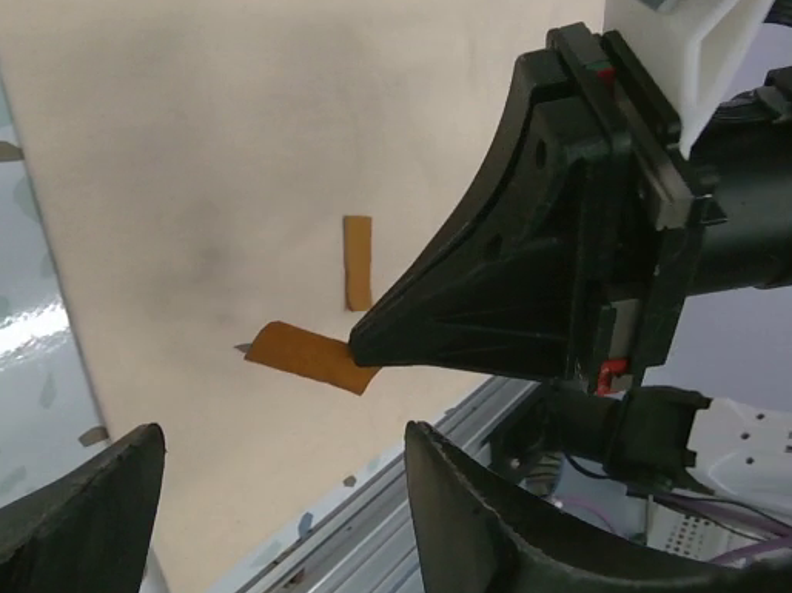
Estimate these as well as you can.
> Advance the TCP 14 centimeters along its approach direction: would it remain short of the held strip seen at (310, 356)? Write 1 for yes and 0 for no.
0
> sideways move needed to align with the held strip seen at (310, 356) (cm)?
Right: 0.6 centimeters.
